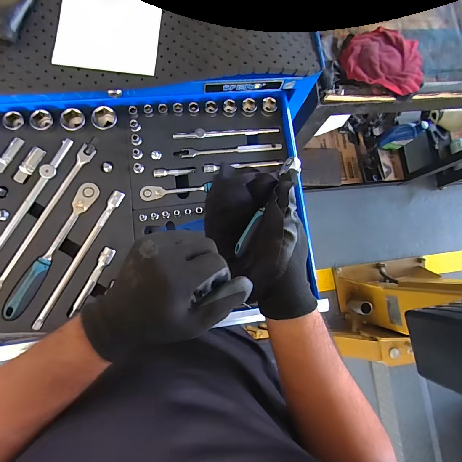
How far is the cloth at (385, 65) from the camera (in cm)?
62.5
